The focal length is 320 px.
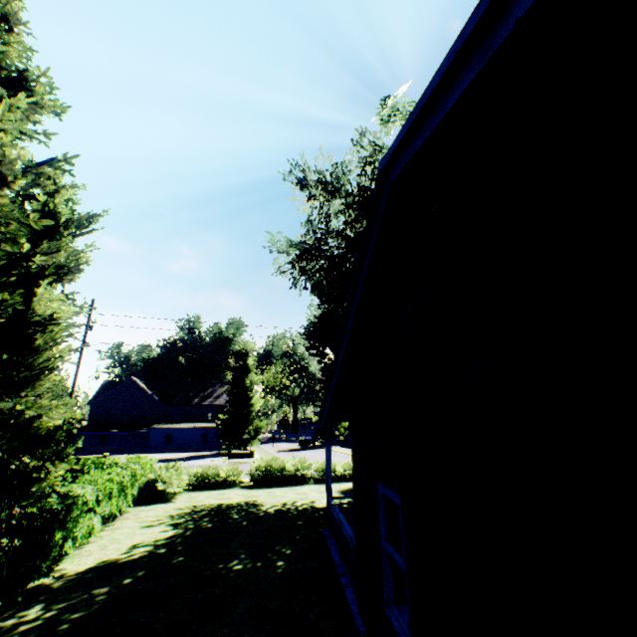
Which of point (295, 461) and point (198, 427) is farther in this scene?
point (198, 427)

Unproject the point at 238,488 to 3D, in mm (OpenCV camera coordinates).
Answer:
(-4768, 10098, 18953)

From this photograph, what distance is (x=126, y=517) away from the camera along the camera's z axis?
13.1 m

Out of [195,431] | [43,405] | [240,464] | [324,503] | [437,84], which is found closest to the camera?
[437,84]

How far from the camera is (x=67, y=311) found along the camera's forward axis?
32.6 feet

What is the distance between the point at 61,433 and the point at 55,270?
488 cm

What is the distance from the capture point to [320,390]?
61.4 metres

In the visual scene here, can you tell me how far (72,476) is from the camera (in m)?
17.8

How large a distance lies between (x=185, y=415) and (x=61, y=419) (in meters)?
46.3

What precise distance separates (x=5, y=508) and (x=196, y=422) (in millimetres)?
46743

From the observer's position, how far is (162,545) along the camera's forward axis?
9914mm

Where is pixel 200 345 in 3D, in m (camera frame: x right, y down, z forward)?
(-27.70, 6.43, 74.81)

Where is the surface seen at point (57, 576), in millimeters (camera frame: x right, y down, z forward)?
(-6505, 6430, 7930)

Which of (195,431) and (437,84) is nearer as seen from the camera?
(437,84)

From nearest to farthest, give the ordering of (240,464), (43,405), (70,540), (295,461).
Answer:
1. (70,540)
2. (43,405)
3. (295,461)
4. (240,464)

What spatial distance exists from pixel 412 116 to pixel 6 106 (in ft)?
28.0

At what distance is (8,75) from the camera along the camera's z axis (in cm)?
778

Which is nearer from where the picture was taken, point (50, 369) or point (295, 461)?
point (50, 369)

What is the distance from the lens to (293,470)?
20.4 meters

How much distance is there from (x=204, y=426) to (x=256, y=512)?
38.5 meters

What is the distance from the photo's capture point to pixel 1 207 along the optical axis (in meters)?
7.27

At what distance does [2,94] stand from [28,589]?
10.9m

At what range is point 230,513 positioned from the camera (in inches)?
534
